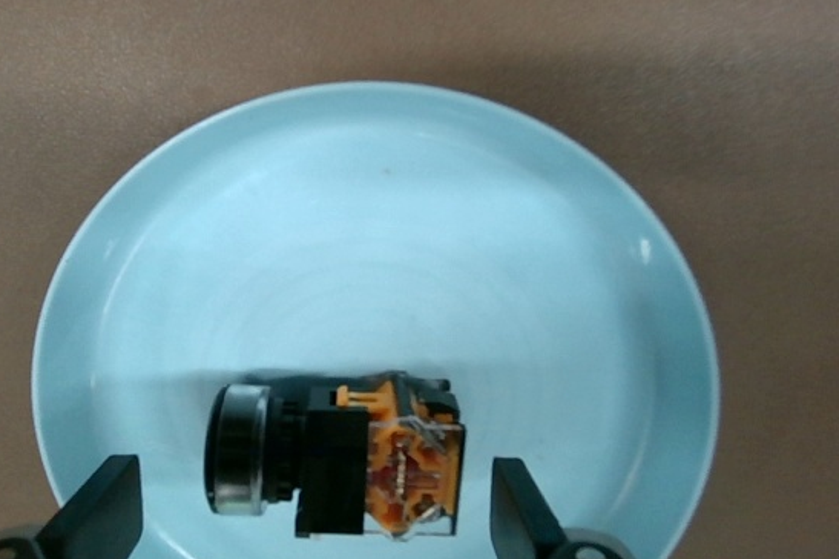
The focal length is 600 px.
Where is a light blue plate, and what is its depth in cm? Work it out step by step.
Pixel: (336, 228)
Edge pixels: (34, 354), (713, 354)
Span in the image = 713 − 34 = 679 px
True span ≈ 18.1 cm
Depth = focal length × true span ÷ span in the image = 600 × 18.1 ÷ 679 = 16.0 cm
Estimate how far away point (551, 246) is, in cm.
16.1
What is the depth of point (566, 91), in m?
0.156
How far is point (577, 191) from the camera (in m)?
0.152
